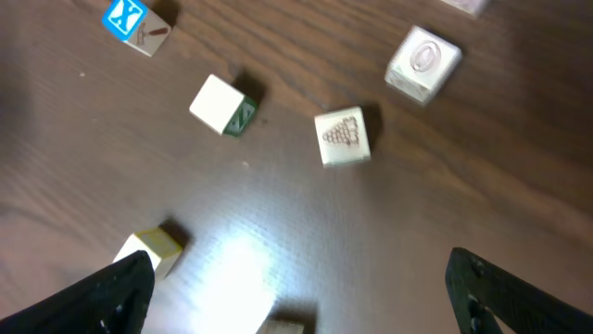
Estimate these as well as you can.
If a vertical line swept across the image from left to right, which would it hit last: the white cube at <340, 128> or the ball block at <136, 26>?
The white cube
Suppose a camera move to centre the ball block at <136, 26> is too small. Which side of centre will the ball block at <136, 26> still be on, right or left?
Left
